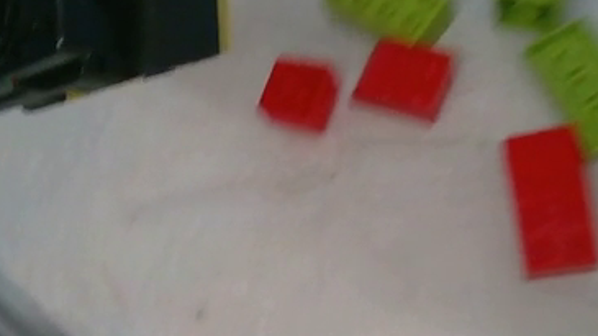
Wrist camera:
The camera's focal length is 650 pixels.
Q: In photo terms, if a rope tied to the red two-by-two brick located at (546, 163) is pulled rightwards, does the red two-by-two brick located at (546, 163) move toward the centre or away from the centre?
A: away from the centre
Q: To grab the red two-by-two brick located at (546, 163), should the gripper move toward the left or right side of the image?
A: right
